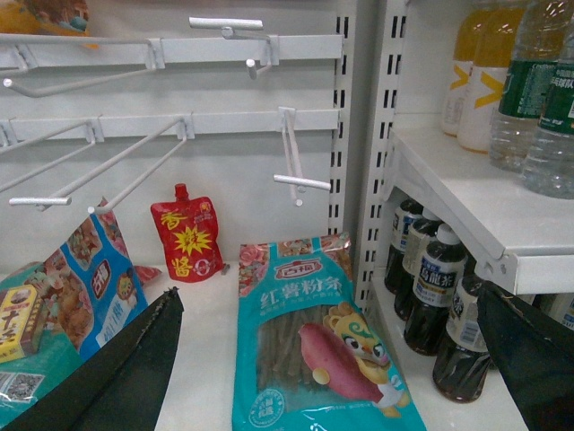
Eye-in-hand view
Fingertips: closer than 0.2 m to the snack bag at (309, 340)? no
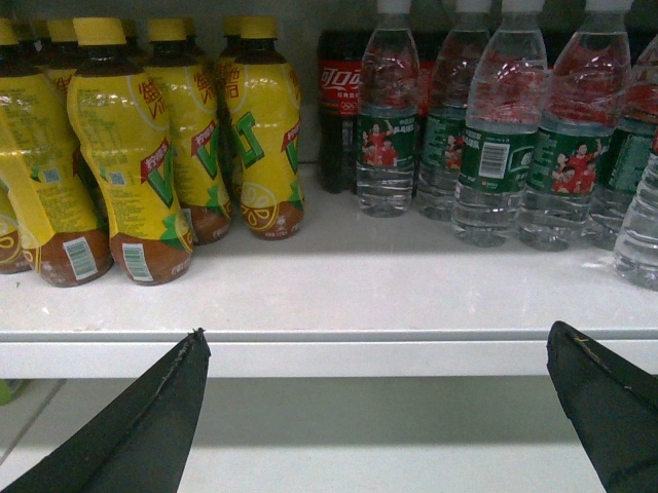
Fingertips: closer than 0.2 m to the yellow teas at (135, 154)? no
